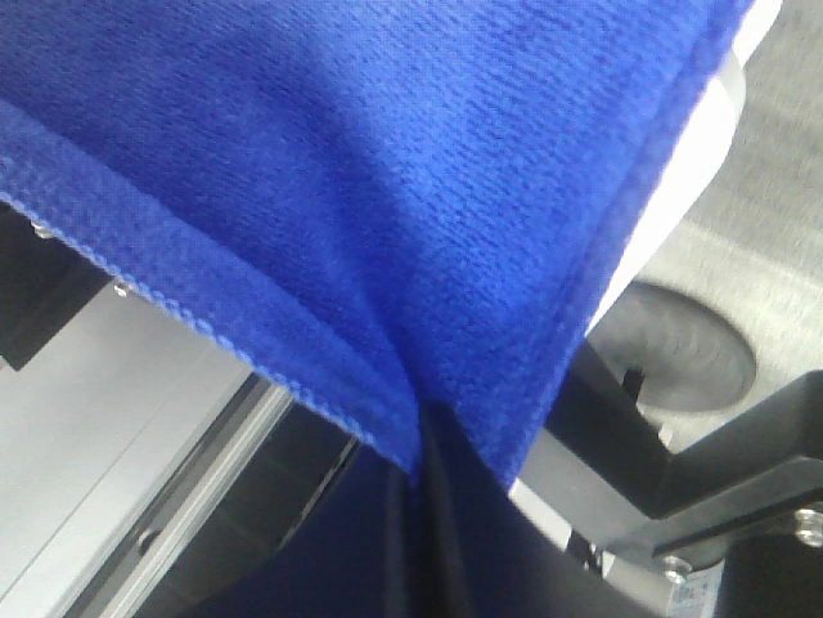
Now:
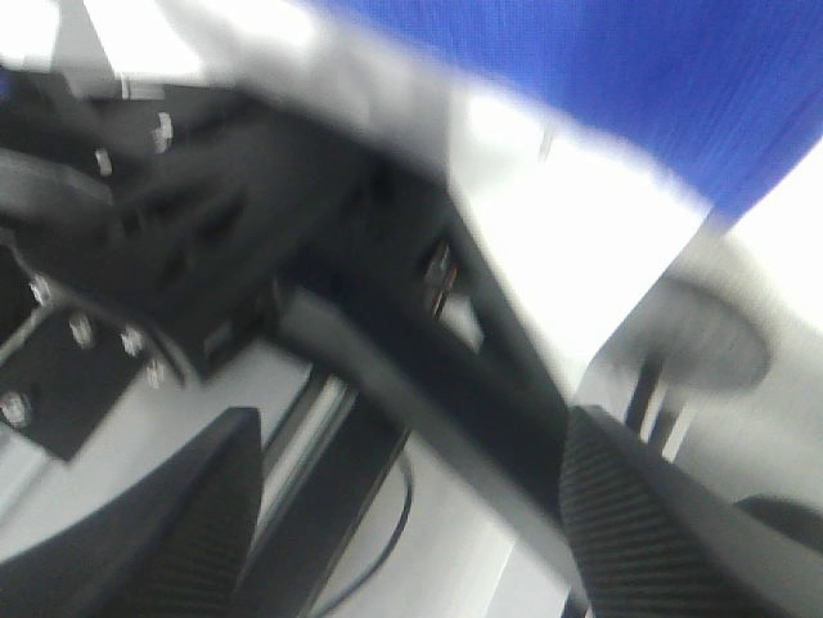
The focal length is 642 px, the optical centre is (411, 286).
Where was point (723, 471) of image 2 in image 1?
hidden
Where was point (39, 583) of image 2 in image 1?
on the gripper
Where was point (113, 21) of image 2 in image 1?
out of view
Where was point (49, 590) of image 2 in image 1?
on the gripper
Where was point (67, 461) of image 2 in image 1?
[11, 368]
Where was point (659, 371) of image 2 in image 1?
[639, 388]
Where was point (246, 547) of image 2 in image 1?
on the gripper
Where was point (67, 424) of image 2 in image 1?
[13, 327]
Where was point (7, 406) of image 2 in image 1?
out of view
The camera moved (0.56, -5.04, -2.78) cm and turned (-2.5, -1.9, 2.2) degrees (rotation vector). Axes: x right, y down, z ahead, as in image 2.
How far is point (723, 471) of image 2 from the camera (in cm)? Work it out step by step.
In image 1: hidden, so can't triangulate
Estimated depth ≈ 188.2 cm
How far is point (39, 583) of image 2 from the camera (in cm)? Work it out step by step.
In image 1: it moves with the camera, so can't triangulate
Estimated depth ≈ 6.5 cm
